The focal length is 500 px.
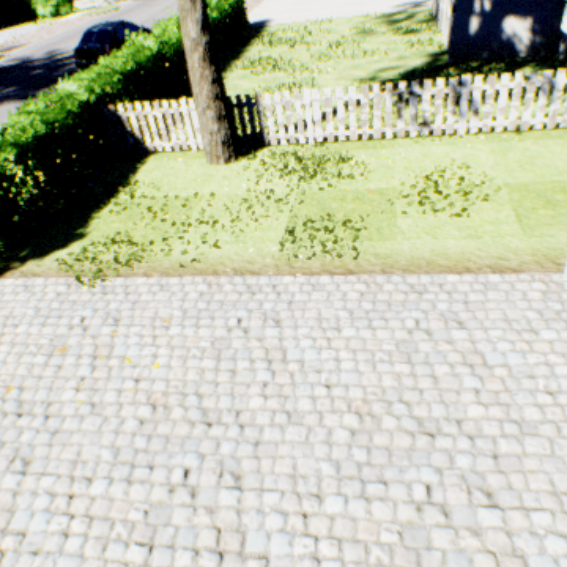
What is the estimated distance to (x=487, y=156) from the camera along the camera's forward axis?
35.1ft

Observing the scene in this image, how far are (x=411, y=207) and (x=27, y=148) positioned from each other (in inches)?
303

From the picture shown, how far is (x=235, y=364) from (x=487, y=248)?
4439mm

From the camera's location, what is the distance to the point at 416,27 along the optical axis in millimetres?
21681

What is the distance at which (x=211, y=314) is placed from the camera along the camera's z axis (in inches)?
296

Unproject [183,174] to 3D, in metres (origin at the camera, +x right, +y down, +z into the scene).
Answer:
(-2.34, -2.56, 11.98)

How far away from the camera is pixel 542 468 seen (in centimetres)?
486

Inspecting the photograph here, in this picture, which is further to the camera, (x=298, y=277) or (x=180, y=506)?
(x=298, y=277)

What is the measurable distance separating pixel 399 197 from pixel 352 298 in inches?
123

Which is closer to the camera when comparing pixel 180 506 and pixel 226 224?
pixel 180 506

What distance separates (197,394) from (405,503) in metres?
2.79

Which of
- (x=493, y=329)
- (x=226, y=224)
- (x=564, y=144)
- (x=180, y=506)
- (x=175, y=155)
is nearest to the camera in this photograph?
(x=180, y=506)

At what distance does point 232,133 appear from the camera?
38.9ft

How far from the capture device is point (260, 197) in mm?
10469

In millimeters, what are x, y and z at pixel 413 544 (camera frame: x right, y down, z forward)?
(1173, 2349, 4436)

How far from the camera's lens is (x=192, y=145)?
510 inches

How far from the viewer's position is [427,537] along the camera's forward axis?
4462 millimetres

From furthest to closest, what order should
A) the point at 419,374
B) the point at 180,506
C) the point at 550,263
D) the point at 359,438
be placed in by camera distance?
the point at 550,263 > the point at 419,374 > the point at 359,438 > the point at 180,506

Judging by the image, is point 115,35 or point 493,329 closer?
point 493,329

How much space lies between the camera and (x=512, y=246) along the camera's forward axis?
7.95 metres

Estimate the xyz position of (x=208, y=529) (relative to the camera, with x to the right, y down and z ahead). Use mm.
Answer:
(-718, 2384, 4798)

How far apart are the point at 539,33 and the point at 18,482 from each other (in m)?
18.0

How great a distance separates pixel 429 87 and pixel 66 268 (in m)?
8.43
